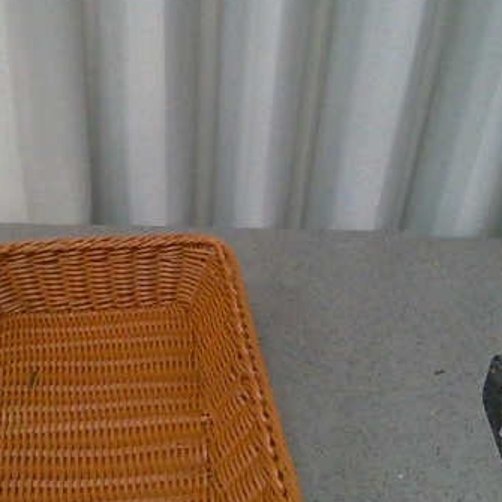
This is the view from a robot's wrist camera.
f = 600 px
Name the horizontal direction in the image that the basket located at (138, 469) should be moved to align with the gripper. right
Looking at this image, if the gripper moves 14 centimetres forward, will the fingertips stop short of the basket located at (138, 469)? yes
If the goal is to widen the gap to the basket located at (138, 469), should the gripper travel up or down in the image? up
